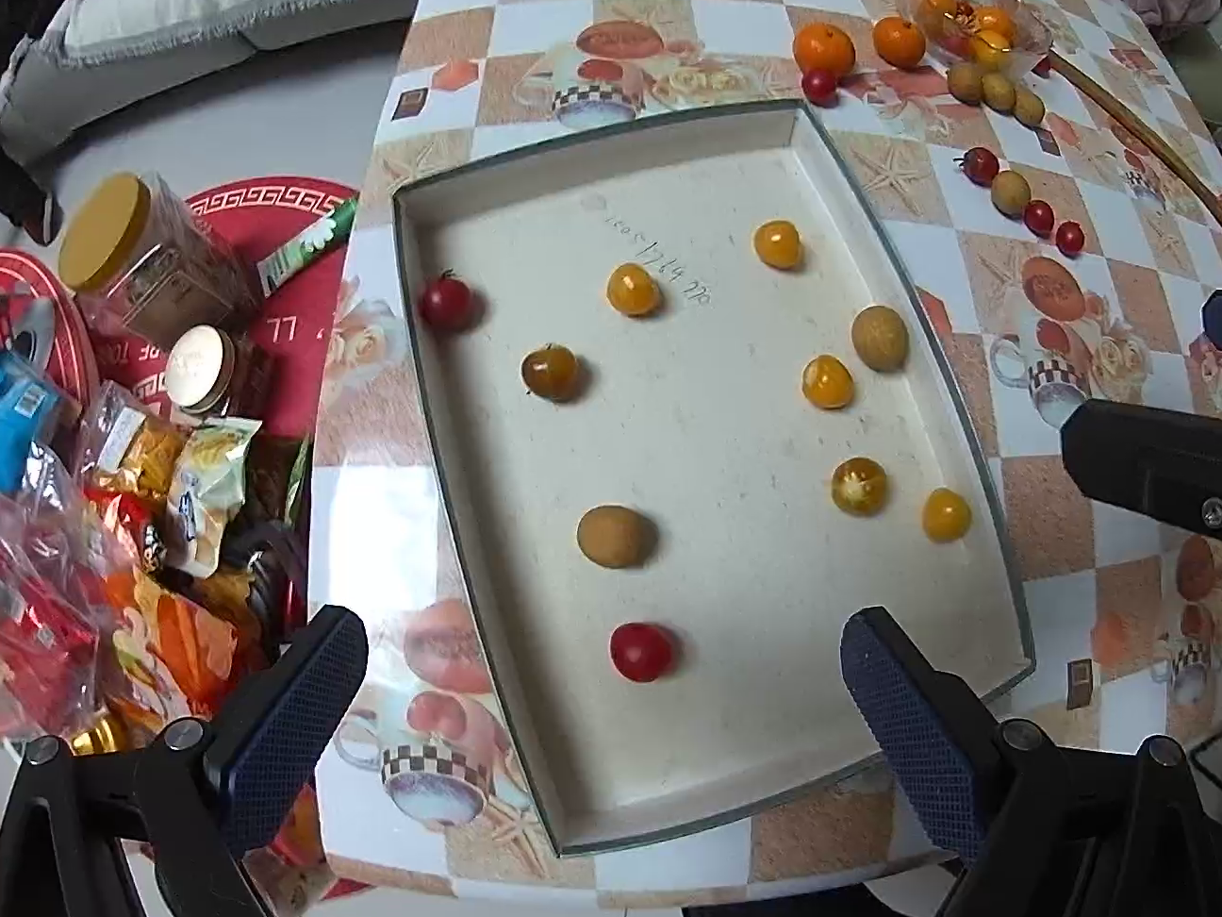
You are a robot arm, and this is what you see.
For a vector drawn from the red cherry tomato at pixel 642,653 to the brownish fruit at pixel 1009,192 in image coordinates, does its horizontal component point left or right? Return JSON.
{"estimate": "right"}

To bring the brownish fruit at pixel 1009,192 into the middle of the view after focusing on the red cherry tomato at pixel 642,653, should I tell the operator to pan left or right? Return JSON.
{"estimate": "right"}

Swinging the camera to the left, is the dull green-yellow fruit at pixel 999,91 lost from view earlier or later than the middle of the current shot? Return JSON.
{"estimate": "earlier"}

